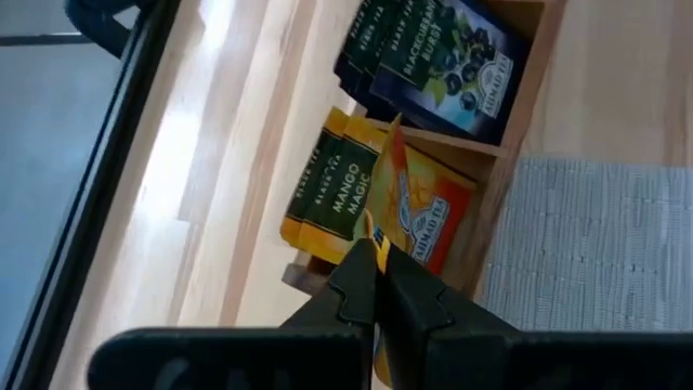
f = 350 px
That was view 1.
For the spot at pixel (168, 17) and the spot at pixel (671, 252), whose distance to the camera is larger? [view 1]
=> the spot at pixel (168, 17)
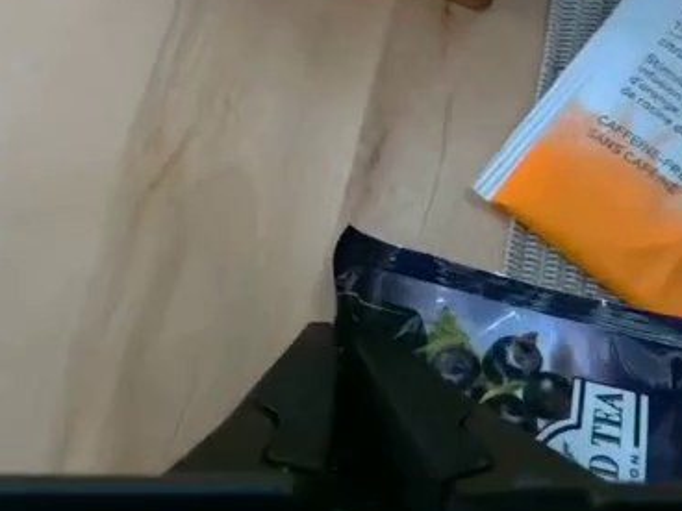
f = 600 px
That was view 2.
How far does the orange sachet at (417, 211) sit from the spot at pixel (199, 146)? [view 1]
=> 18.8cm
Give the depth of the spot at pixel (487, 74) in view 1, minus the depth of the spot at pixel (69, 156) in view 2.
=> 8.6cm
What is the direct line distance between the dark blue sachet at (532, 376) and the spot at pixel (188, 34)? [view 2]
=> 6.5cm
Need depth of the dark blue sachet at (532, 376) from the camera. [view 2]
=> 8.0cm
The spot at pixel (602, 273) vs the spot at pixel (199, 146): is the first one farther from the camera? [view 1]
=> nope
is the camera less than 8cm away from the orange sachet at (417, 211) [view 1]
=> nope
